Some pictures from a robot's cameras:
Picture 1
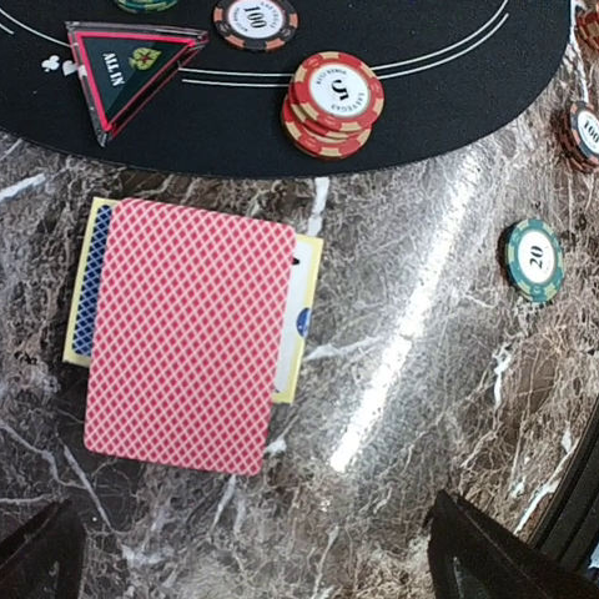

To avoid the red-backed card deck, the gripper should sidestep right.
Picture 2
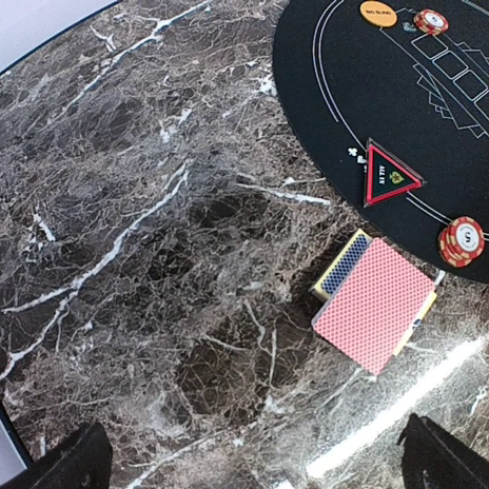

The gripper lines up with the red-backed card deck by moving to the right.
